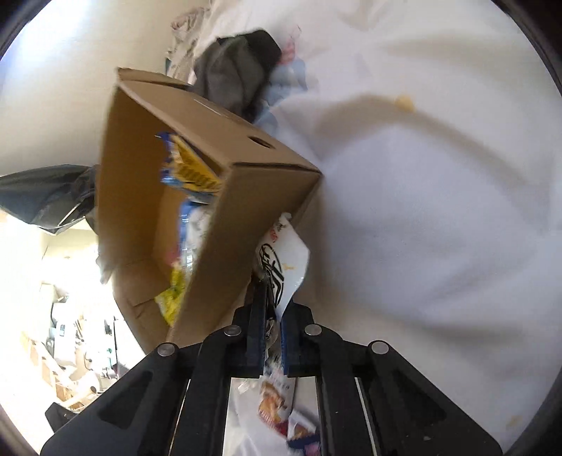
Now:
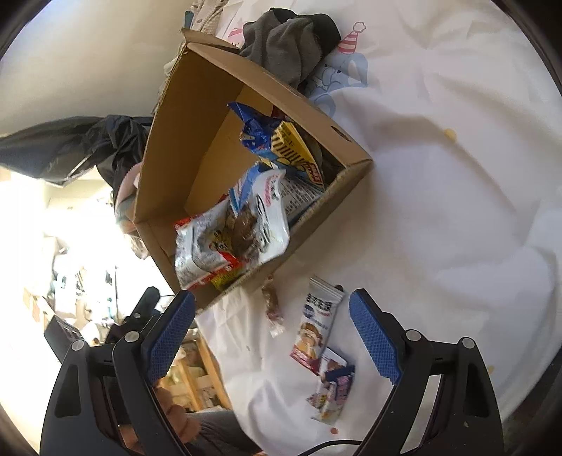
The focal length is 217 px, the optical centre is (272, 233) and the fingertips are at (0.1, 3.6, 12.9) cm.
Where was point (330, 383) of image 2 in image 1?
[296, 450]
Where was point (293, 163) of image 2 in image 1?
[206, 189]
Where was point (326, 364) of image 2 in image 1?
[293, 429]
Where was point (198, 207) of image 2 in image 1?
[165, 254]
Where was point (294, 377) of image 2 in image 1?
[267, 438]
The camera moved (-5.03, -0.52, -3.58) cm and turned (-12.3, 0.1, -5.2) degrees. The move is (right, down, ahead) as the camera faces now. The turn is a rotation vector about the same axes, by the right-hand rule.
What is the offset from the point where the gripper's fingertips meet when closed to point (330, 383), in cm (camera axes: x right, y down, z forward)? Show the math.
Match in image 1: (296, 450)
Lens distortion: too large to triangulate
Depth by eye ≈ 16.5 cm
Right of the camera ≈ 5.5 cm
Down from the camera ≈ 14.2 cm
From the fingertips = (right, down, depth) − fingertips = (5.5, 14.2, 16.5) − (0.1, 3.6, 12.9) = (5.4, 10.6, 3.6) cm
Between the fingers? no
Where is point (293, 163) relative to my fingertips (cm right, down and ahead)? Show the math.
Match in image 1: (206, 189)
Lens distortion: small
With the camera's turn undone = (206, 189) rotated by (12.3, -0.1, 5.2) degrees = (207, 131)
Disparity in x = 207 − 293 = -86 px
Pixels from centre = 207 − 272 = -65 px
Depth = (focal length × move right − pixels from centre × move ahead) / disparity = (217 × (-5.03) − (-65) × (-3.58)) / (-86) = (-1091.51 − 232.7) / (-86) = -1324.21 / (-86) = 15.4 cm
Right of the camera ≈ 1.6 cm
Down from the camera ≈ -5.1 cm
From the fingertips = (right, down, depth) − fingertips = (1.6, -5.1, 15.4) − (0.1, 3.6, 12.9) = (1.5, -8.7, 2.5) cm
Between the fingers? no
